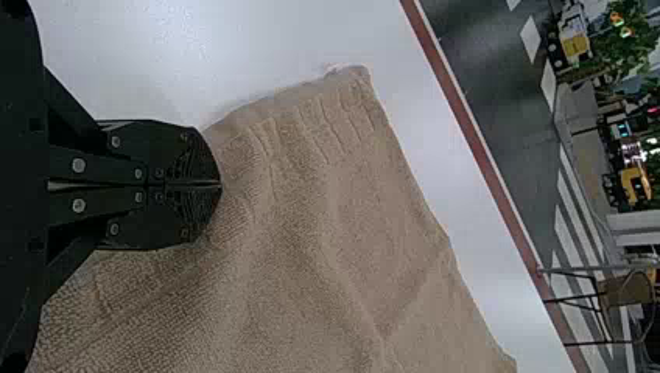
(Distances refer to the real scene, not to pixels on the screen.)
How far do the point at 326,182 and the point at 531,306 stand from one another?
0.47m

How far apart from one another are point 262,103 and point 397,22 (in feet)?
0.91

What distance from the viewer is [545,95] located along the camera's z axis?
574.4 cm

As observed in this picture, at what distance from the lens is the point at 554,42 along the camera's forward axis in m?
7.28

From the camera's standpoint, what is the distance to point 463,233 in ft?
1.40

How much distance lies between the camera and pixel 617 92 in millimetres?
7020

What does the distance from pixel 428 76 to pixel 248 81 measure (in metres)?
0.30

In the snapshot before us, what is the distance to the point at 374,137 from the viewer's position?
1.083 feet

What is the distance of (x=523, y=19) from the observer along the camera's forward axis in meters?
6.02

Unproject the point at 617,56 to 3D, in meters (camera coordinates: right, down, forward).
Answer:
(5.917, -2.654, 6.880)

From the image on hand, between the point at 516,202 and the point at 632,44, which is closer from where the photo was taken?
the point at 516,202

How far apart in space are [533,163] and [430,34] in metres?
2.33

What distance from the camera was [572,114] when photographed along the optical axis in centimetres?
638.7

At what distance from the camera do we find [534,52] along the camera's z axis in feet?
19.85

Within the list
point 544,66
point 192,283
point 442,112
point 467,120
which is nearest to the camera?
point 192,283

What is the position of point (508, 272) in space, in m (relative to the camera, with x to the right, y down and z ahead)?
(0.267, 0.132, 0.502)

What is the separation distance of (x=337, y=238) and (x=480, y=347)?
0.812ft

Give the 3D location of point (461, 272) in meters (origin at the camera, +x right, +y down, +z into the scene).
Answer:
(0.156, 0.105, 0.399)

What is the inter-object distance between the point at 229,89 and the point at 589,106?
925.0cm

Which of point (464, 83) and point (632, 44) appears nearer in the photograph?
point (464, 83)

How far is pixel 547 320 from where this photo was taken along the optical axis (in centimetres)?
56.9

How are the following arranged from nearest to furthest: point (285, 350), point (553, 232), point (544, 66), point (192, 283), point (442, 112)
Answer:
point (192, 283) → point (285, 350) → point (442, 112) → point (553, 232) → point (544, 66)

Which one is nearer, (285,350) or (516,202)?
(285,350)
